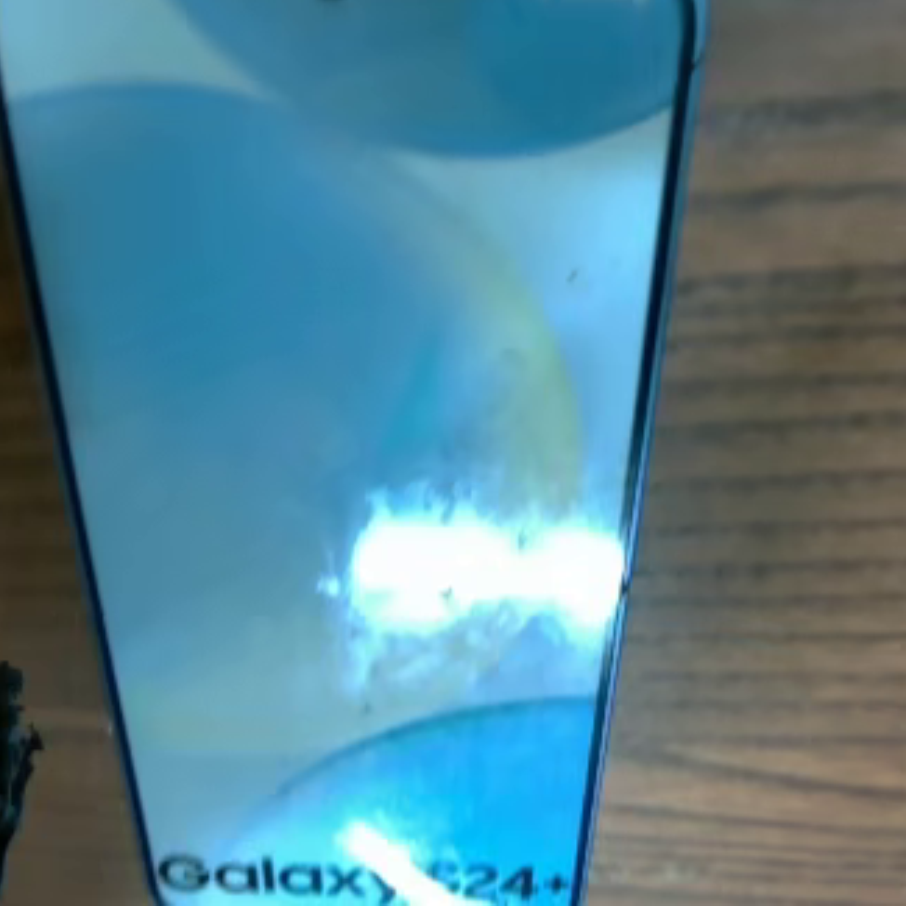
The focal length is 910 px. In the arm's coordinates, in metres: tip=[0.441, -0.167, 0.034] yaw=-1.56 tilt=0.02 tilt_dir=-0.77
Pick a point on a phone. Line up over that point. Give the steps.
Phone: at (347, 124)
Where the gripper would land: (448, 559)
Gap right in the image ≈ -0.010 m
Gap up in the image ≈ 0.057 m
Image right, in the arm's axes = (cos(yaw), sin(yaw)) = (cos(-1.56), sin(-1.56)) = (0.011, -1.000)
Image up, in the arm's axes = (-sin(yaw), cos(yaw)) = (1.000, 0.011)
Move = gap right × image right + gap up × image up = -0.010 × (0.011, -1.000) + 0.057 × (1.000, 0.011) = (0.057, 0.011) m
Goal = tip + move = (0.441, -0.167) + (0.057, 0.011) = (0.498, -0.156) m
Length of the move = √(0.057² + 0.011²) = 0.058 m
Lined up already (within 0.02 m)? 0.058 ≥ 0.02, so no
